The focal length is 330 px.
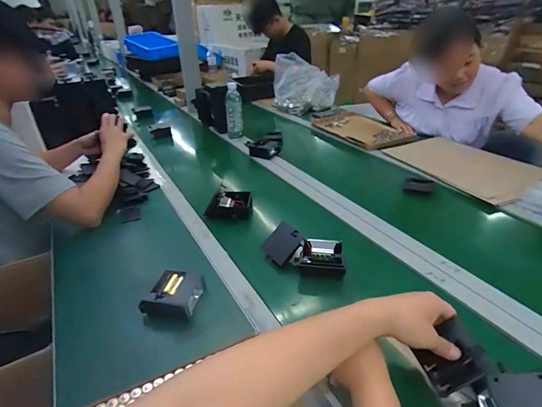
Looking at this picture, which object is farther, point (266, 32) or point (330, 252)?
point (266, 32)

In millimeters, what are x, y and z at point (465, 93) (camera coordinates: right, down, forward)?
(758, -430, 1297)

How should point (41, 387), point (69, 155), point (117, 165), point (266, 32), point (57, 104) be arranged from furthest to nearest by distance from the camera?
point (266, 32) → point (57, 104) → point (69, 155) → point (117, 165) → point (41, 387)

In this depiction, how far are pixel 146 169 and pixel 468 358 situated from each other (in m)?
1.04

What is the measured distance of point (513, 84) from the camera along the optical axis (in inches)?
46.75

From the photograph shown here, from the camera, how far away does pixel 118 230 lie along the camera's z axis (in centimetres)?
85.4

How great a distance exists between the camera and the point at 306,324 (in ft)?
1.27

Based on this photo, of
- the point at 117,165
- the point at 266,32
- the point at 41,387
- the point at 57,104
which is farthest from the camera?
the point at 266,32

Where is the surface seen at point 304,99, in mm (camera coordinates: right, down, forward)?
(183, -561, 1798)

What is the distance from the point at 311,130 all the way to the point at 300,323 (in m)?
1.27

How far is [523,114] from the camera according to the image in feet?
3.79

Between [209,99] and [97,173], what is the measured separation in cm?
68.1

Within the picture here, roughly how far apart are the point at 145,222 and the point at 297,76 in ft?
4.15

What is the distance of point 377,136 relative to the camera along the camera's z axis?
55.93 inches

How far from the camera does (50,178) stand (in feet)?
2.55

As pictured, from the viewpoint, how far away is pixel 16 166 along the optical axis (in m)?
0.74

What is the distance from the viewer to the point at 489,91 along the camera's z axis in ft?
4.07

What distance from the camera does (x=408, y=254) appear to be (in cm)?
71.6

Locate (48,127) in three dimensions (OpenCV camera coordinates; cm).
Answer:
(-83.9, -28.6, 125.2)

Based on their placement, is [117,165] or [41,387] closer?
[41,387]

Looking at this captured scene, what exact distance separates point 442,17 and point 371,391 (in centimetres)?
135.8

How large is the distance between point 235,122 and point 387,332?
1.10 meters
